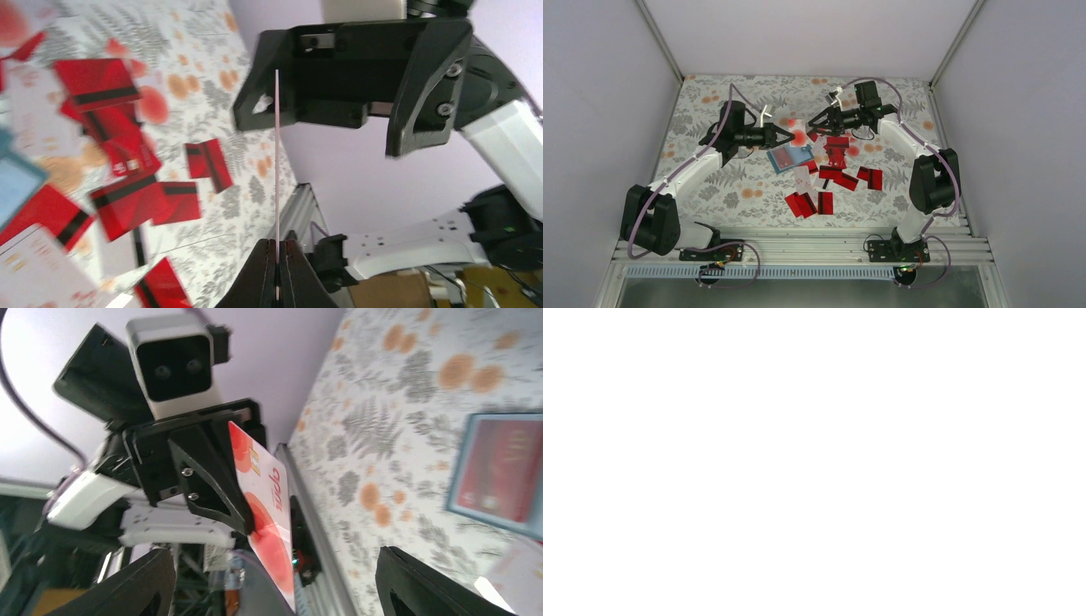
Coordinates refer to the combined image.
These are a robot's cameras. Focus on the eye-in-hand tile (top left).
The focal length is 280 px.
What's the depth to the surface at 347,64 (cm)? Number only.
18.0
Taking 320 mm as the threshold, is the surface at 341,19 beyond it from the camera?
no
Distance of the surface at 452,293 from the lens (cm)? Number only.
74.7
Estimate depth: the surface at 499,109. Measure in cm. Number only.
23.4
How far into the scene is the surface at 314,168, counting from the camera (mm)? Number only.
800
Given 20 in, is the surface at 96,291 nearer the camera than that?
yes
